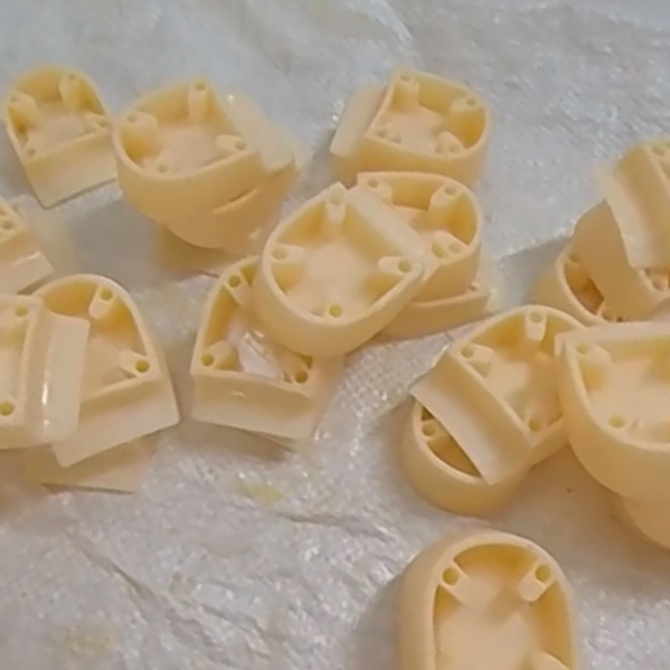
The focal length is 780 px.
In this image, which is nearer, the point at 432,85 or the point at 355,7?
the point at 432,85

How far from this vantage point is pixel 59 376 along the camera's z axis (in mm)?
256

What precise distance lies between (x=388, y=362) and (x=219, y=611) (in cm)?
11.3

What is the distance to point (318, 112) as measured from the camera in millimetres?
372

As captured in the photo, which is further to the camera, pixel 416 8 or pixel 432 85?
pixel 416 8

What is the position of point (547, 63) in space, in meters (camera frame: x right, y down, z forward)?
(0.101, -0.129, 0.371)

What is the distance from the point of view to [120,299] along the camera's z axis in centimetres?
27.7

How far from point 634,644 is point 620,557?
0.03 metres

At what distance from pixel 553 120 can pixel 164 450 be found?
0.23m

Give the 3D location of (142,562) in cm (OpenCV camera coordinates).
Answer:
(-6.8, 7.9, 27.3)

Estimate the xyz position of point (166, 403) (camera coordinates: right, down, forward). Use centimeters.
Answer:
(-6.0, 2.4, 27.8)

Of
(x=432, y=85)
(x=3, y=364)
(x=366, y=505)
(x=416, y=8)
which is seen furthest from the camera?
(x=416, y=8)

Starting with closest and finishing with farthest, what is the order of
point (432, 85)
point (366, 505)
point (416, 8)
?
point (366, 505) → point (432, 85) → point (416, 8)

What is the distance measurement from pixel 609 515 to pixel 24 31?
1.164 feet

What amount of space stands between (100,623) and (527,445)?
15.5 cm

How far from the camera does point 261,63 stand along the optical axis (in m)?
0.38

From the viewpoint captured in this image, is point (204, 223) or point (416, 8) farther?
point (416, 8)

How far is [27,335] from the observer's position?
25.0cm

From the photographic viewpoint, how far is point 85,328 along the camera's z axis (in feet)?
0.88

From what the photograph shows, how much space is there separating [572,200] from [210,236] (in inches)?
6.34

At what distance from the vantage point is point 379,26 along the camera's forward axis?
1.246 ft

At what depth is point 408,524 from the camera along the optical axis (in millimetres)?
285

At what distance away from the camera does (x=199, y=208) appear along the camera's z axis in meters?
0.29
